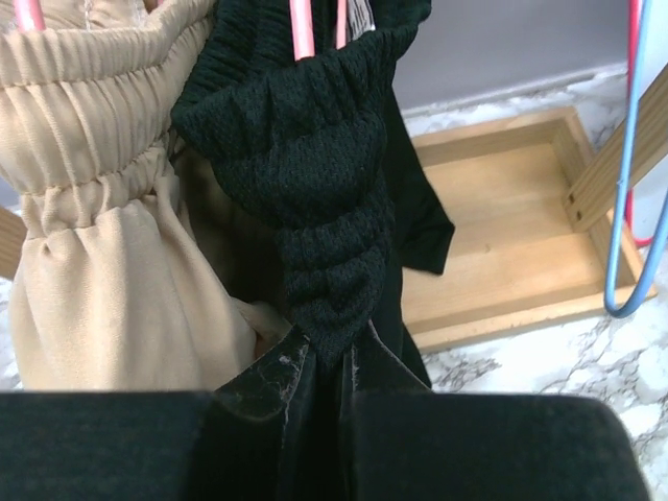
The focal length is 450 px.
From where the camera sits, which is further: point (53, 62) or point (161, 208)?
point (161, 208)

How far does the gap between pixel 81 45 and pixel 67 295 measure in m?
0.051

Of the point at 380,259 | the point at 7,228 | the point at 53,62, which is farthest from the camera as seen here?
the point at 7,228

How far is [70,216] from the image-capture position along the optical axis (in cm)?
10.0

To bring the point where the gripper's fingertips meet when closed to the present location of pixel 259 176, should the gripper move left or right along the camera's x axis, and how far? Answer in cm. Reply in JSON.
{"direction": "left", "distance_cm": 1.8}

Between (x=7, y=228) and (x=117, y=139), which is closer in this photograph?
(x=117, y=139)

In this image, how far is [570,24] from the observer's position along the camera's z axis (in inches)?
20.14

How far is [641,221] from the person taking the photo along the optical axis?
0.471m

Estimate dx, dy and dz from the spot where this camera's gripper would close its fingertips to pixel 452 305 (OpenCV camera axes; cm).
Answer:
(13.0, 4.0, 34.5)

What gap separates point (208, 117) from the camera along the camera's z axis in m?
0.102

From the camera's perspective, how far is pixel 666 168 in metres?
0.443

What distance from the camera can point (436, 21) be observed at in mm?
477

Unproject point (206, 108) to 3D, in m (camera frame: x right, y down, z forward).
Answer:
(-0.028, -0.032, 0.102)

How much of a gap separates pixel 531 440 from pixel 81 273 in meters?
0.098

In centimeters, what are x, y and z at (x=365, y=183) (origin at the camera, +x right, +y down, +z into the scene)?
(0.8, -1.6, 10.8)

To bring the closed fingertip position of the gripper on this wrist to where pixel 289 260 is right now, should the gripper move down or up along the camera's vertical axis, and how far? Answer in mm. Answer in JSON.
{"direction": "up", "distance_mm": 18}

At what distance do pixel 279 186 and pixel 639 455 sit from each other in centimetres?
50.2

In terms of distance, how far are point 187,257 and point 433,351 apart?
387 mm

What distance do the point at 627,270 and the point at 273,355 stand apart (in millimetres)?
471

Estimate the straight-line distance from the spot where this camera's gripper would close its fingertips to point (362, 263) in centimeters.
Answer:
4.4

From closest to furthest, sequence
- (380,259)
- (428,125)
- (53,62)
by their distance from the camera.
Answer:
(53,62) < (380,259) < (428,125)

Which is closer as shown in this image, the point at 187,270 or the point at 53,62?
the point at 53,62

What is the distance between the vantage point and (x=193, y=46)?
0.128 m

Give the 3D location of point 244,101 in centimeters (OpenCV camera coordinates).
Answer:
(-1.9, -3.3, 10.0)

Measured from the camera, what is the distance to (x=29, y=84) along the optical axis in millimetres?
90

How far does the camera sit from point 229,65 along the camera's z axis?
0.391 feet

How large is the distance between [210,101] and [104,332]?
55 mm
